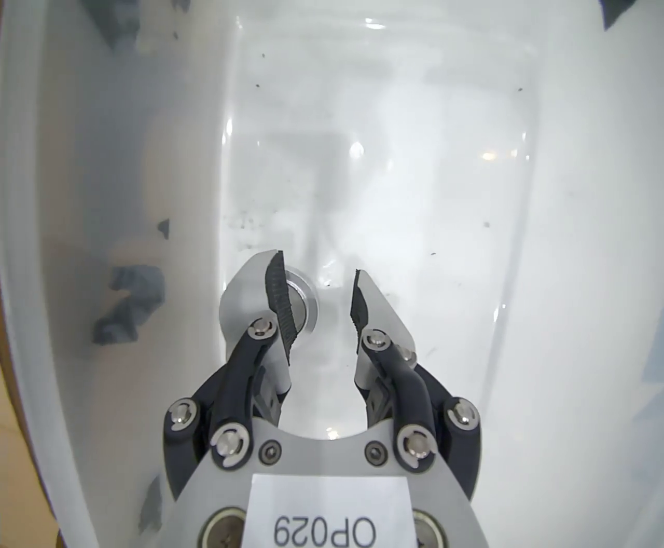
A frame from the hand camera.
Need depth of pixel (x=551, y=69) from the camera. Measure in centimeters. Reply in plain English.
The distance between the lens and pixel (x=551, y=69) is 12.4 centimeters.
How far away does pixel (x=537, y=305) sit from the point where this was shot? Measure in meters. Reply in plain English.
The range from the camera to pixel (x=537, y=305) is 0.146 meters.
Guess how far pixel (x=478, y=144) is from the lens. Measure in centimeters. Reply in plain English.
From the lens, pixel (x=478, y=144) is about 13.2 centimeters away.
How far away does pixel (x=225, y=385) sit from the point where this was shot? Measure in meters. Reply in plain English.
The estimated depth of pixel (x=225, y=385) from the camera is 0.071 meters.
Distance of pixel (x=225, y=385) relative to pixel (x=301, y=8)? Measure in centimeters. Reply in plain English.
The estimated distance from pixel (x=225, y=385) to pixel (x=301, y=8) is 18.3 centimeters.
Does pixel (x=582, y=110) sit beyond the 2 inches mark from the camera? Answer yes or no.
Yes
